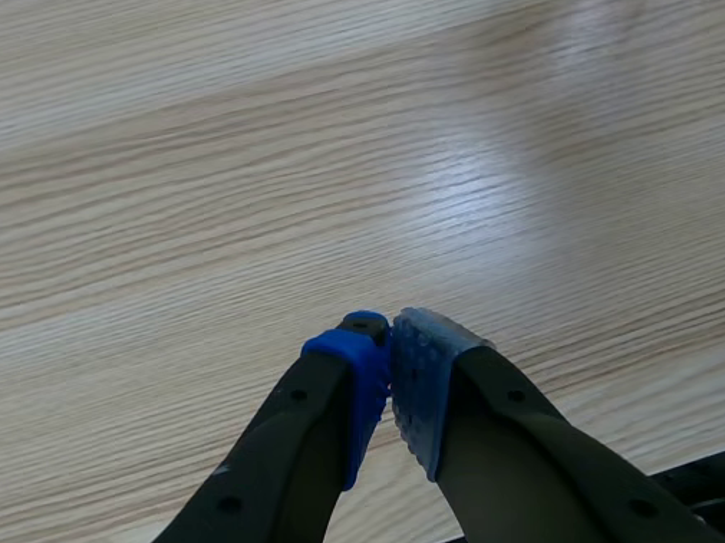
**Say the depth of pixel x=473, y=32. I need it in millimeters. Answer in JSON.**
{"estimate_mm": 258}

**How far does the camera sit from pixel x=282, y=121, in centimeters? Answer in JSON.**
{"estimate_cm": 24.5}

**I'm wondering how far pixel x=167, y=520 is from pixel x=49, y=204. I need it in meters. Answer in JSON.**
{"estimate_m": 0.139}

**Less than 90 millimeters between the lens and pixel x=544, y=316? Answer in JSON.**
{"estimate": false}

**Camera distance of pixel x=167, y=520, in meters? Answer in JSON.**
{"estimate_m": 0.193}

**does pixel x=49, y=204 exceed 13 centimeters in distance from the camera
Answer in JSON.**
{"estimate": true}

